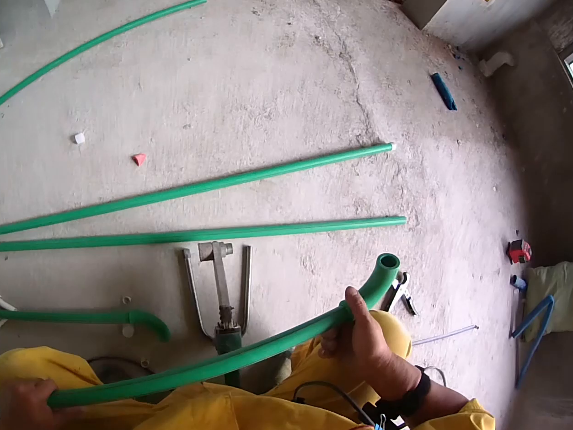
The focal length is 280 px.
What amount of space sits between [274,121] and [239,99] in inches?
4.70

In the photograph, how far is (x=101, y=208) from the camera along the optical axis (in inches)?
23.73

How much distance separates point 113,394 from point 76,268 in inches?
17.18

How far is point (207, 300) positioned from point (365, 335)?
0.434m

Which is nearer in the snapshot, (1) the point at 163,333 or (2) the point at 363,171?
(1) the point at 163,333

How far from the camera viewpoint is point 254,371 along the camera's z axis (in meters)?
0.626

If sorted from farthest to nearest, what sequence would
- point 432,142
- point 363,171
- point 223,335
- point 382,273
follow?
1. point 432,142
2. point 363,171
3. point 223,335
4. point 382,273

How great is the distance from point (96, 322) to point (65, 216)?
294mm

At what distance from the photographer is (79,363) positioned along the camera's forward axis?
31.5cm

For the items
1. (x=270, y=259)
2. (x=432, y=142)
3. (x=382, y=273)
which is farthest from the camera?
(x=432, y=142)

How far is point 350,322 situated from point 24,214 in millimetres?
830

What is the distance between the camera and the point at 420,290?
836mm

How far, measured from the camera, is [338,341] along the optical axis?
380 millimetres

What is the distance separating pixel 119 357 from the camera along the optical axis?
0.538 m

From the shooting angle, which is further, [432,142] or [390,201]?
[432,142]

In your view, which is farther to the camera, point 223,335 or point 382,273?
point 223,335

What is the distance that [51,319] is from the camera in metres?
0.500

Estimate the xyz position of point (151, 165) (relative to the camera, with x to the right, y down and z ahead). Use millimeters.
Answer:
(-342, -128, 653)

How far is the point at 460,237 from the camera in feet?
3.053

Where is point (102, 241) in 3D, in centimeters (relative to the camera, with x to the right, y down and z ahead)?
(-45.0, 7.0, 58.5)

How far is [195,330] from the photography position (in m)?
0.614

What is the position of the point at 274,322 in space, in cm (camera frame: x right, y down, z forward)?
(-2.4, 27.6, 68.8)

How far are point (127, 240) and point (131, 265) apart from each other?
0.208 ft
